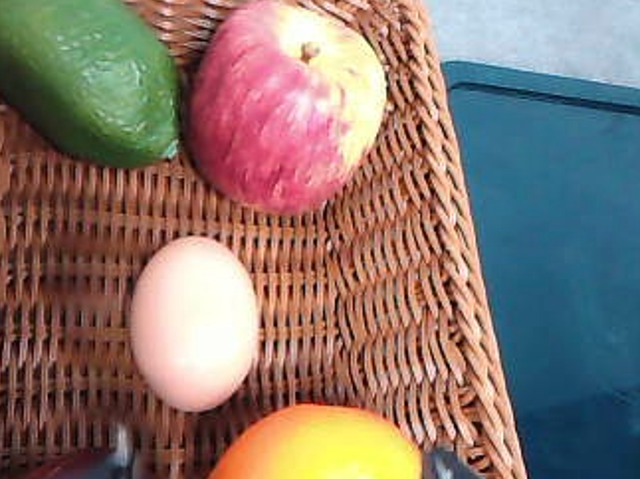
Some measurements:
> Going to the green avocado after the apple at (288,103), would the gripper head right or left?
left
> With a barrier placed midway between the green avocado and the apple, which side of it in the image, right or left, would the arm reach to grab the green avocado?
left
